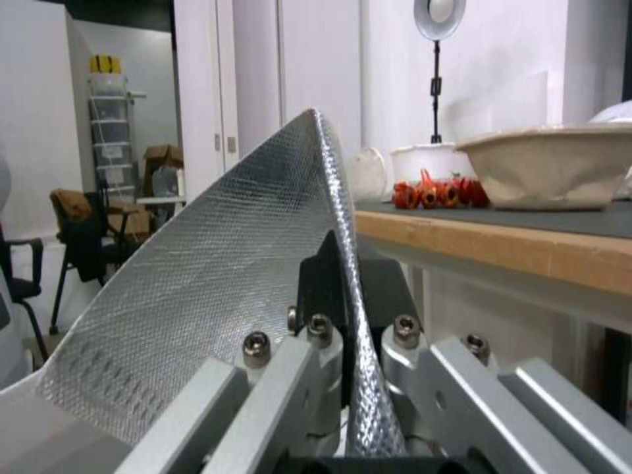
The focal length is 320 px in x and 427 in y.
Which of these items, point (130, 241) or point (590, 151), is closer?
point (590, 151)

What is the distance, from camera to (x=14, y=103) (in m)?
2.67

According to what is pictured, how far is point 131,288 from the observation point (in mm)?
165

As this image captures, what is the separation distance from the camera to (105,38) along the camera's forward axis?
4796 millimetres

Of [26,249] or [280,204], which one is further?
[26,249]

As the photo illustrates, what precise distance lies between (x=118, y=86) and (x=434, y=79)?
3.59m

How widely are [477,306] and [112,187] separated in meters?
3.67

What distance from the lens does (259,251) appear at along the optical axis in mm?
179

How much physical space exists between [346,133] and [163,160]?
3.19 metres

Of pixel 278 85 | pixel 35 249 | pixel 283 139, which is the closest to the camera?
pixel 283 139

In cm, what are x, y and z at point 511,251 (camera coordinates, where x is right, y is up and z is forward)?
(14.9, -0.7, 24.5)

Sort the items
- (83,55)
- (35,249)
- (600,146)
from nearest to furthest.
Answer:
(600,146) → (35,249) → (83,55)

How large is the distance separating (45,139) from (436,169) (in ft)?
11.18

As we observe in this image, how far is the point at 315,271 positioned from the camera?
0.394 ft

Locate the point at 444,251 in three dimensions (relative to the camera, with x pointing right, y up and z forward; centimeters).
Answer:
(12.3, -0.9, 31.0)

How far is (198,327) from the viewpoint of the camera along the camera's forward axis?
177 mm

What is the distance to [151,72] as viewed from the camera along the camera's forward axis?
4949 millimetres

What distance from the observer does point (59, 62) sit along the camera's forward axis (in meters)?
2.82

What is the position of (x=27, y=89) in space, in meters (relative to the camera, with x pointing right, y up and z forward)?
(-2.493, 0.965, 2.716)

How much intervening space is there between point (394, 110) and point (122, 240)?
2.25 meters

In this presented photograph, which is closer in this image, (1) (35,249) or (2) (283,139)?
(2) (283,139)

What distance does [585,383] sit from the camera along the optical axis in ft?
3.08

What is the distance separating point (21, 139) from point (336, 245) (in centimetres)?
366.2
